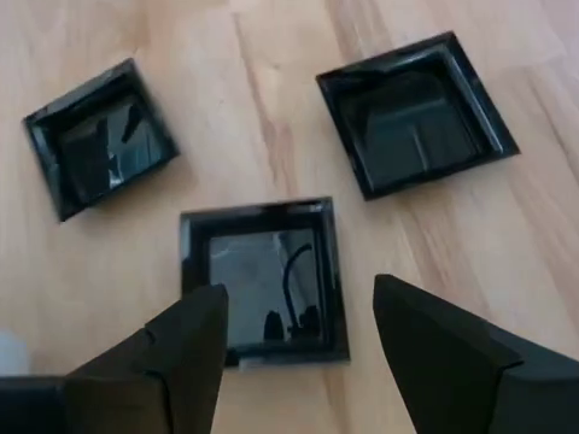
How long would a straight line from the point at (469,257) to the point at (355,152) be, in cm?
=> ~6.2 centimetres
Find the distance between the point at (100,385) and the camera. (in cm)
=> ~4.0 centimetres
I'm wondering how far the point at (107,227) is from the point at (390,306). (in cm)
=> ~13.6 centimetres
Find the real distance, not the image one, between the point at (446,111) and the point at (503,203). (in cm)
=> ~4.5 centimetres
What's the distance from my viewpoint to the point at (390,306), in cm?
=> ~9.5 centimetres
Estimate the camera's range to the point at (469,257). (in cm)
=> ~15.8 centimetres
